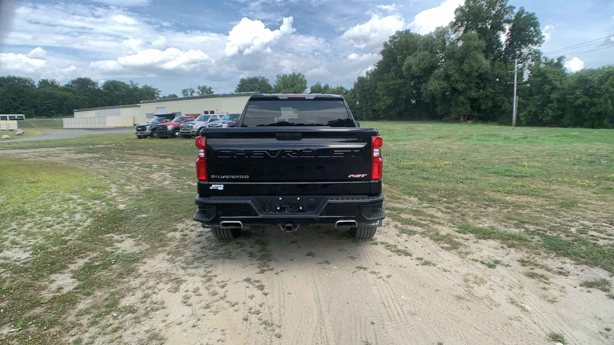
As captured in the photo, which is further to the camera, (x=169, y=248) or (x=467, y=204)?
(x=467, y=204)

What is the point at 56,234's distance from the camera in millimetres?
5145

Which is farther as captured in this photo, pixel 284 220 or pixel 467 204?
pixel 467 204

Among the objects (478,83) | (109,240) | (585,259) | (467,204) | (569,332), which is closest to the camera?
(569,332)

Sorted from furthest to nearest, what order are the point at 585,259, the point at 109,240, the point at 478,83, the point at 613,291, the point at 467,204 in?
the point at 478,83 > the point at 467,204 > the point at 109,240 > the point at 585,259 > the point at 613,291

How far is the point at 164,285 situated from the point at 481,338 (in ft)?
10.0

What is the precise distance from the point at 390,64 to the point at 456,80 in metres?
19.4

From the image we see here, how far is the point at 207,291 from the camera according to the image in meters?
3.57

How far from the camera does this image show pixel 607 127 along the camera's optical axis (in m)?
38.4

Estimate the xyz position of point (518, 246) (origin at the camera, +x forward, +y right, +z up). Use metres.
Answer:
(4.63, 2.81, -0.98)

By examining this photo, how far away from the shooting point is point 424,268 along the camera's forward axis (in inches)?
160

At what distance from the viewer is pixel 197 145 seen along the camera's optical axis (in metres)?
3.82

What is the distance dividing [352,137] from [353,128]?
169 millimetres

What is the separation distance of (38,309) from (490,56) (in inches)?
2576

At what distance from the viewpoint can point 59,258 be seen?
434 centimetres

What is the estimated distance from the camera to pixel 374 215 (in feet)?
13.2

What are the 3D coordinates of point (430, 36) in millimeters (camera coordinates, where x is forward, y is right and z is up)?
(55344, 19655, 21673)

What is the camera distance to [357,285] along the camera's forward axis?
3688mm

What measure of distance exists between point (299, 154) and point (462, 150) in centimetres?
1391

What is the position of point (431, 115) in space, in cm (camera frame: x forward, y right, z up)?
(6375, 2292, 1053)

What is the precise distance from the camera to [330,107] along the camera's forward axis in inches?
207

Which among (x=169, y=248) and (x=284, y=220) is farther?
(x=169, y=248)

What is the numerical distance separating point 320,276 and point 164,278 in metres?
1.73
